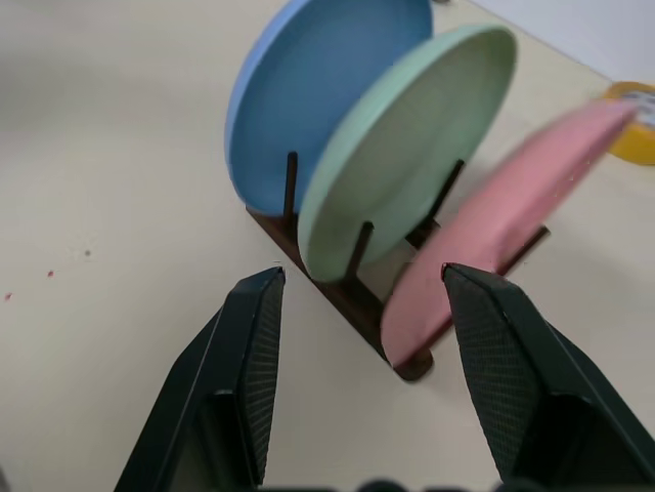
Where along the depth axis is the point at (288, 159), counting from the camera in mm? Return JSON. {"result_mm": 263}
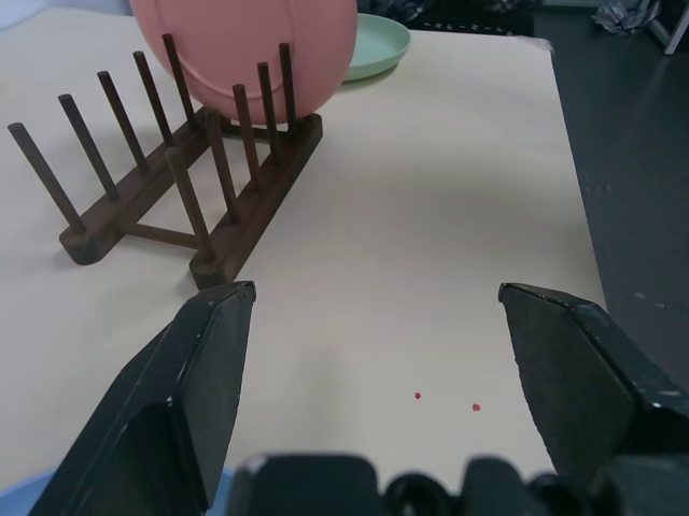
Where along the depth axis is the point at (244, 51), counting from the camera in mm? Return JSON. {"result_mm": 301}
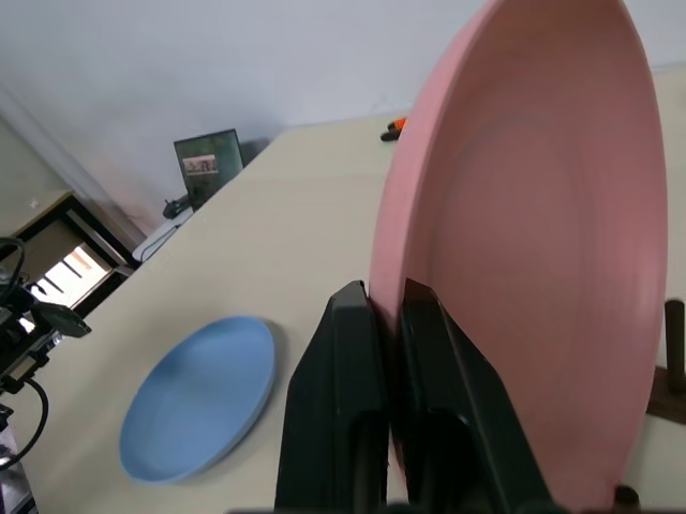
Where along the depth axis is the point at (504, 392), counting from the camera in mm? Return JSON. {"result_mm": 65}
